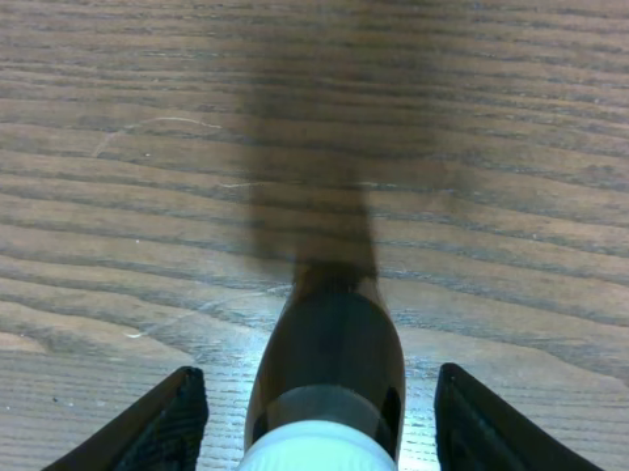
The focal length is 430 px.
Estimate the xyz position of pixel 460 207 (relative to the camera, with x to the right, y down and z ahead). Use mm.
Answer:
(52, -10, 151)

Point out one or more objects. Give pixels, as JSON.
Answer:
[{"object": "dark bottle", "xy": [326, 347]}, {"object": "white cap", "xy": [320, 450]}]

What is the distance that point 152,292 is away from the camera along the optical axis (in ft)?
0.530

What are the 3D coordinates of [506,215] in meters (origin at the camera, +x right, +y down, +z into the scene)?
(0.068, -0.007, 0.151)

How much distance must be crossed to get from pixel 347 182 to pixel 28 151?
0.397 feet

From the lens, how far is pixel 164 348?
0.164 m

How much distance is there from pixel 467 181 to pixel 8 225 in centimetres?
17.3

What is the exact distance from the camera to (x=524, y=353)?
0.511 feet

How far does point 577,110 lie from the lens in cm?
14.5

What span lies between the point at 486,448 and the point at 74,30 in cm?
18.0

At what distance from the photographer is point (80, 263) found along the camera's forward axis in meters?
0.162

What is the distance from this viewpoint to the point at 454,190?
0.151m

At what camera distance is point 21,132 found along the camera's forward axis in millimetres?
158

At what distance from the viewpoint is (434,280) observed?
0.155 metres

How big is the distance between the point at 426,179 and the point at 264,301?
74 millimetres
